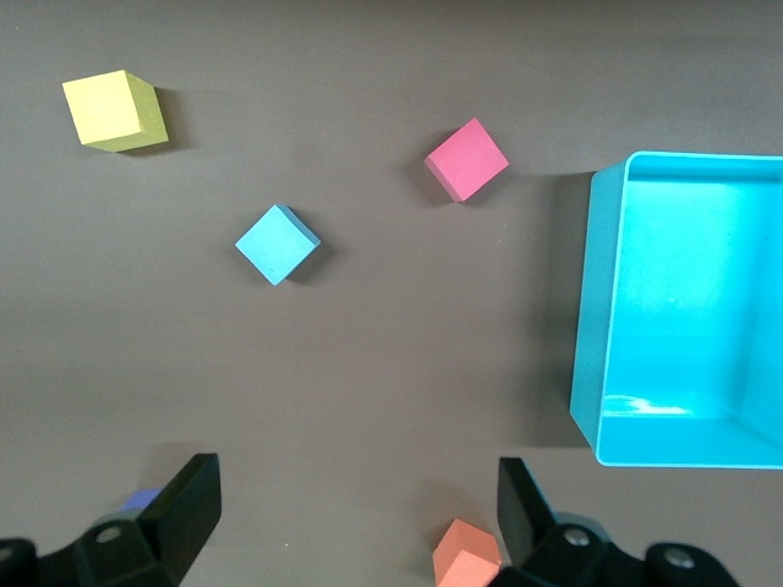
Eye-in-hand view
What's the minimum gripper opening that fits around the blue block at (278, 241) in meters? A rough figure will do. 0.07 m.
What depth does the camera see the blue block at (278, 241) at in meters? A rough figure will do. 0.49 m.
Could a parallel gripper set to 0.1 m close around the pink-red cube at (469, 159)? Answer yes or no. Yes.
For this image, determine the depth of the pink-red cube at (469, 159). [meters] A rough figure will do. 0.48 m.
